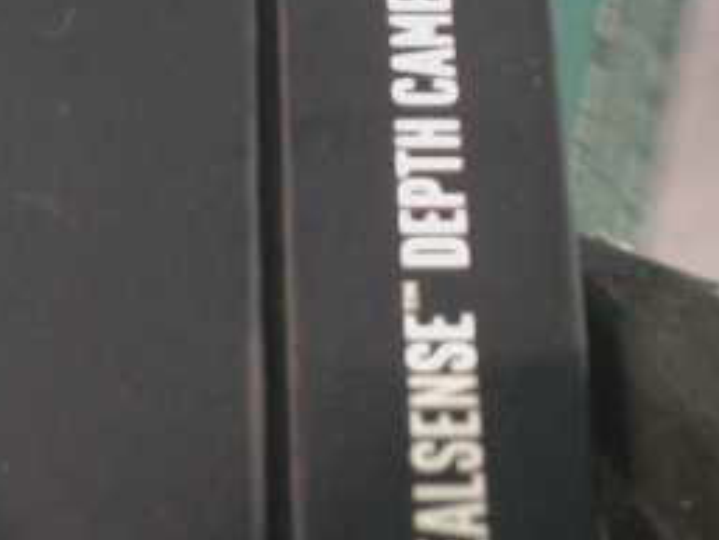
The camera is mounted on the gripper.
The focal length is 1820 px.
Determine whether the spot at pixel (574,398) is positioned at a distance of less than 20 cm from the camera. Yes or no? yes
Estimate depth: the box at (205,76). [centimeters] 13.5 cm
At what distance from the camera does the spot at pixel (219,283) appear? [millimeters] 132 mm
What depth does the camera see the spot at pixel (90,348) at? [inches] 5.0 in
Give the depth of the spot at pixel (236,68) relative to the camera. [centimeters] 13.6 cm
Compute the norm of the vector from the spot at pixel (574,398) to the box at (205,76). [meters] 0.036 m
